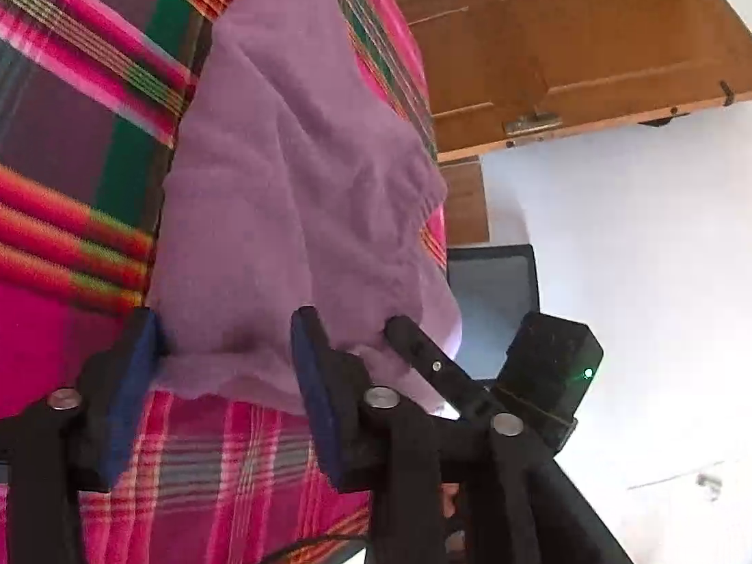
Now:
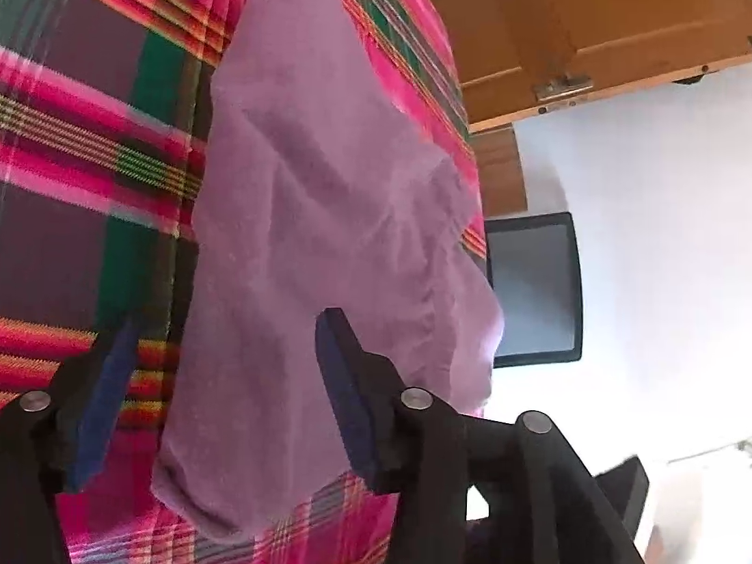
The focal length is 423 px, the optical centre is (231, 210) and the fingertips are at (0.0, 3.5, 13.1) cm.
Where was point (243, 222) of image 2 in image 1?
[231, 145]
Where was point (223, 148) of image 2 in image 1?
[220, 77]
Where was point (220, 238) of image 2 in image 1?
[209, 156]
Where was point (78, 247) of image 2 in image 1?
[87, 131]
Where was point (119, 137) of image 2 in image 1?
[132, 55]
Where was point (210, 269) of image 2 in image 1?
[198, 180]
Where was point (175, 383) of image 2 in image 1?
[155, 274]
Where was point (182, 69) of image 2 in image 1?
[188, 20]
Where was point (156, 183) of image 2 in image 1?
[157, 99]
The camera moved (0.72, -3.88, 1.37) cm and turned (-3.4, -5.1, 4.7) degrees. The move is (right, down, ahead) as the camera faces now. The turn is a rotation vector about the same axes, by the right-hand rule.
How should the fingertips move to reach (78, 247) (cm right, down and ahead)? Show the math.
Same point in image 1: (87, 131)
Lens distortion: small
Without the rotation = (87, 131) rotated by (3.4, 5.1, -4.7) degrees = (120, 118)
Parallax in y = 118 − 247 = -129 px
Pixels from centre = 118 − 210 = -92 px
Depth = (focal length × move down − pixels from centre × move ahead) / parallax = (423 × (-3.88) − (-92) × 1.37) / (-129) = (-1641.24 − (-126.04)) / (-129) = -1515.2 / (-129) = 11.7 cm
Right of the camera ≈ -4.4 cm
Down from the camera ≈ 1.1 cm
Offset = (right, down, depth) − fingertips = (-4.4, 1.1, 11.7) − (0.0, 3.5, 13.1) = (-4.4, -2.4, -1.4) cm
Would closing now pinch that exact spot? no
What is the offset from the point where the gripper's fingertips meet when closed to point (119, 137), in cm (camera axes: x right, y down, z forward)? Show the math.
Same point in image 1: (132, 55)
Lens distortion: too large to triangulate
Depth ≈ 12.8 cm
Right of the camera = (x − centre x) × depth / focal length = (119 − 231) × 12.8 / 423 = -3.4 cm
Down from the camera = (y − centre y) × depth / focal length = (137 − 210) × 12.8 / 423 = -2.2 cm
Offset = (right, down, depth) − fingertips = (-3.4, -2.2, 12.8) − (0.0, 3.5, 13.1) = (-3.4, -5.7, -0.3) cm
Would closing now pinch that exact spot? no
